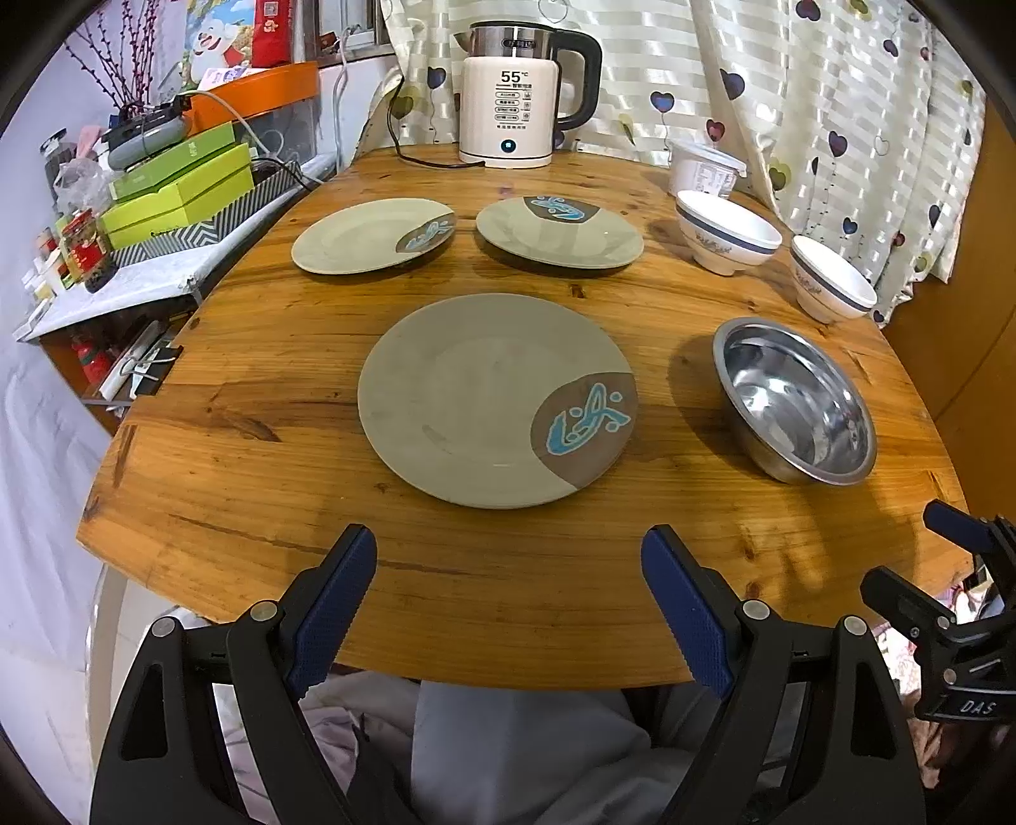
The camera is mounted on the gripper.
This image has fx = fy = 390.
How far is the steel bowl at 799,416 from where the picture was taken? ~21.1 centimeters
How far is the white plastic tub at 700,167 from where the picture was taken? ~39.1 centimeters
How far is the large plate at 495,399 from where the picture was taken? ~21.0 centimeters
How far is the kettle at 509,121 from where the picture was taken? ~41.9 centimeters
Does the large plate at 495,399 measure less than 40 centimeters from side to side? yes
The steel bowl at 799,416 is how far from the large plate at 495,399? ~20.6 centimeters
